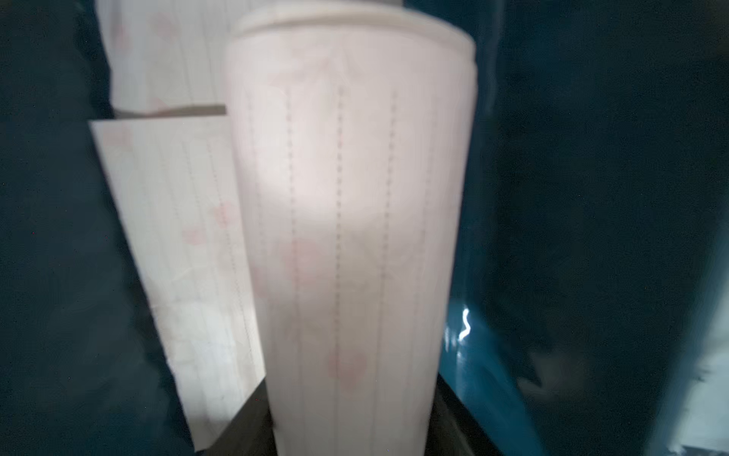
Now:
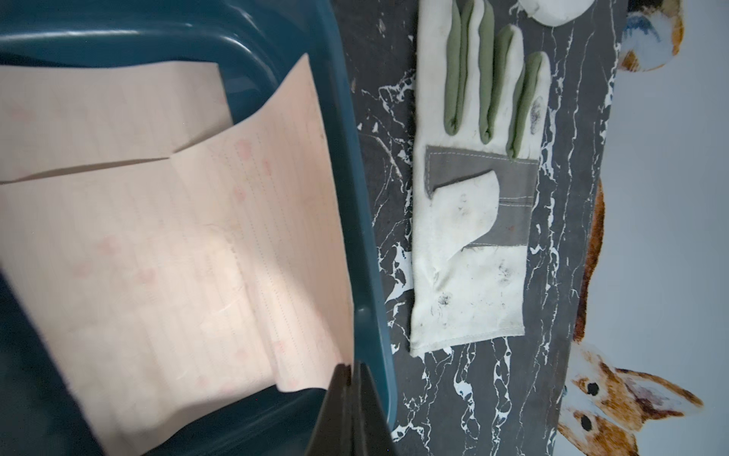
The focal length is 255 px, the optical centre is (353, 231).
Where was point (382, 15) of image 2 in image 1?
out of view
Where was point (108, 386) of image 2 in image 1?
[203, 369]
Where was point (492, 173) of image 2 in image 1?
out of view
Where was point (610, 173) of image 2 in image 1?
out of view
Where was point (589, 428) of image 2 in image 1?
out of view
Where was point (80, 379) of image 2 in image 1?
[180, 353]
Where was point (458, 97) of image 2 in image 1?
out of view
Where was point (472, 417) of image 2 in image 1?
out of view
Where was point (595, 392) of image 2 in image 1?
out of view
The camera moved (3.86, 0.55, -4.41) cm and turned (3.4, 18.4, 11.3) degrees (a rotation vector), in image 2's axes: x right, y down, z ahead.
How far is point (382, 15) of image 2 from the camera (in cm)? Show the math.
Match in image 1: out of view, so can't triangulate
Depth by eye ~ 17.2 cm
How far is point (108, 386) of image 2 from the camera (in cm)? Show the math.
Match in image 1: (203, 369)
Lens distortion: small, but non-square pixels can throw off triangulation
Depth by eye ~ 12.9 cm
